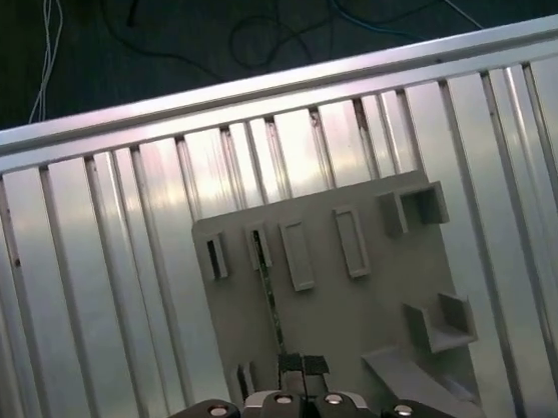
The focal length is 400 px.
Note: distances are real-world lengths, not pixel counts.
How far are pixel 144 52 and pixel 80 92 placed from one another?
223mm

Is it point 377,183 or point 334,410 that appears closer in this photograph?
point 334,410

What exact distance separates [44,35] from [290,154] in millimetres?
1184

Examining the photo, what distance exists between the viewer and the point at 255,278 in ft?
1.09

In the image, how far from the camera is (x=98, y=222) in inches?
13.30

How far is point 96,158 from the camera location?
33.9cm

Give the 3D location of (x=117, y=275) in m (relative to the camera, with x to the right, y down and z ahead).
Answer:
(-0.138, 0.057, 0.335)

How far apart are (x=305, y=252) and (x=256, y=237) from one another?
4.2 cm

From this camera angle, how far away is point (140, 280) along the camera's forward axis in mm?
336

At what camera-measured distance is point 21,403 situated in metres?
0.32

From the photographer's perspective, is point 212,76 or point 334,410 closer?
point 334,410

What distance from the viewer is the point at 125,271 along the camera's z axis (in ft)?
1.10

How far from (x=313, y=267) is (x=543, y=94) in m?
0.26

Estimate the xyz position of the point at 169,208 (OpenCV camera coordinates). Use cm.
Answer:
(-9.4, 0.0, 34.0)

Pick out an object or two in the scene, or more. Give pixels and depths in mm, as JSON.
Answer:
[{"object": "grey holder plate", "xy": [355, 312], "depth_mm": 333}]

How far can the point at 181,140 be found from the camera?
34.8 centimetres

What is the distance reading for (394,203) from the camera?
12.02 inches

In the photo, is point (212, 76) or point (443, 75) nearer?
point (443, 75)
